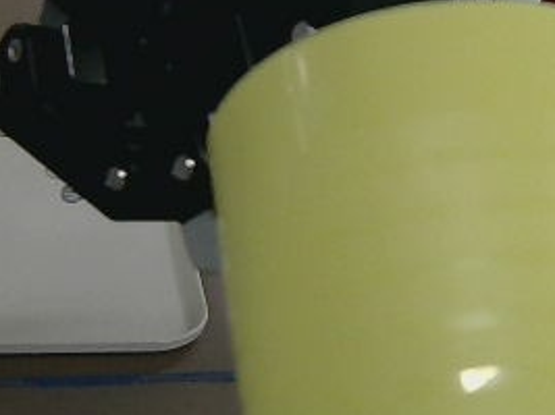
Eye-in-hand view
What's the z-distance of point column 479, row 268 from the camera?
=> 11.2 cm, roughly.
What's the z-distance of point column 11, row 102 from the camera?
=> 22.3 cm, roughly.
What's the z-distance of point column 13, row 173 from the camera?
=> 80.0 cm, roughly.
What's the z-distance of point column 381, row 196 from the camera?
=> 11.7 cm, roughly.
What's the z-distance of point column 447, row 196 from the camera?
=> 11.5 cm, roughly.
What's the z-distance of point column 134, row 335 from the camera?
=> 63.8 cm, roughly.
